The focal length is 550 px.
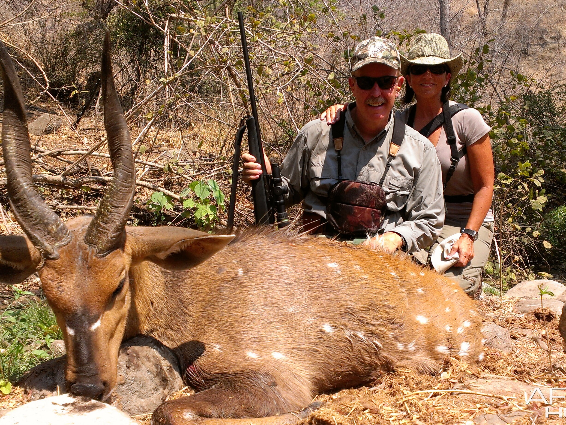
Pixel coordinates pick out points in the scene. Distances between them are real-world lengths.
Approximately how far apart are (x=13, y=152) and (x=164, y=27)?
7.94 meters

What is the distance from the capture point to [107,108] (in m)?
3.24

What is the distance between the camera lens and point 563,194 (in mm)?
9823

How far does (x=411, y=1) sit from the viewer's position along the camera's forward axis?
1866 centimetres

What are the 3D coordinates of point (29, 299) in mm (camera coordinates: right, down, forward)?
(-2742, 940, 6048)

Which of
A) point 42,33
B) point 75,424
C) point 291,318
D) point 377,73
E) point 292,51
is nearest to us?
point 75,424

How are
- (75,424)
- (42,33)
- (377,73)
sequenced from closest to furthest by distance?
(75,424)
(377,73)
(42,33)

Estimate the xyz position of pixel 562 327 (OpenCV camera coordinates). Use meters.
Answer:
(2.01, 0.82, 3.89)

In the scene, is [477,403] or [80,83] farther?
[80,83]

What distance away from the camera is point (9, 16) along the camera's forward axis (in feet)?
49.3

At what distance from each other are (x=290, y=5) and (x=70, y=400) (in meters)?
7.08

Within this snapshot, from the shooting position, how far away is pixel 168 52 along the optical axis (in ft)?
22.9

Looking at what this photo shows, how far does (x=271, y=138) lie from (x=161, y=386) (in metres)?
6.63

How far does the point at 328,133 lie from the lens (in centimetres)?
527

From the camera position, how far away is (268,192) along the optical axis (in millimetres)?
5194

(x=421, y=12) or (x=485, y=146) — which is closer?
(x=485, y=146)

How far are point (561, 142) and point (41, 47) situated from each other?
11.4 metres

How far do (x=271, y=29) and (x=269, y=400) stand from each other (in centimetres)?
510

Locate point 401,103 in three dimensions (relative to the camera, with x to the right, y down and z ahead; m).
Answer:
(1.75, -1.60, 8.04)

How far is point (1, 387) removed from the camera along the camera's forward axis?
3729 mm

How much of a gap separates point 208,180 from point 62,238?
12.2 feet

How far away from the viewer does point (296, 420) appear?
344cm

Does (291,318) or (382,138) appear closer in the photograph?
(291,318)
